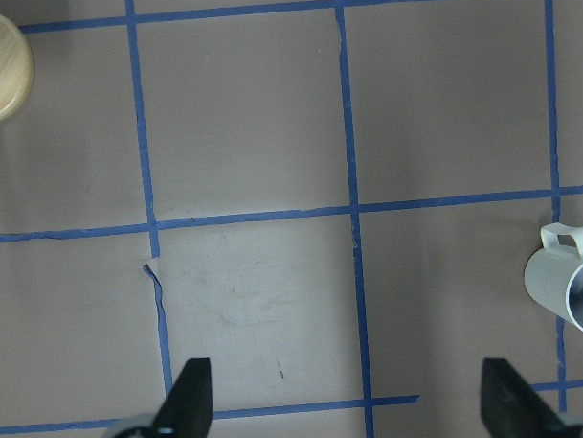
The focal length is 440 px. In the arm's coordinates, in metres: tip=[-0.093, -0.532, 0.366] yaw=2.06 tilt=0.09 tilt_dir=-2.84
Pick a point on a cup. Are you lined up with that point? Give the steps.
Cup: pixel (569, 279)
Going straight down, the gripper lands at: (317, 250)
Error right in the image ≈ 0.251 m
Error up in the image ≈ -0.024 m
Image right, in the arm's axes = (cos(yaw), sin(yaw)) = (cos(2.06), sin(2.06)) = (-0.470, 0.883)
Image up, in the arm's axes = (-sin(yaw), cos(yaw)) = (-0.883, -0.470)
Move = error right × image right + error up × image up = 0.251 × (-0.470, 0.883) + (-0.024) × (-0.883, -0.470) = (-0.097, 0.233) m
Goal = tip + move = (-0.093, -0.532) + (-0.097, 0.233) = (-0.190, -0.299) m
Length of the move = √((-0.097)² + 0.233²) = 0.252 m
Lined up (within 0.02 m)? 0.252 ≥ 0.02, so no
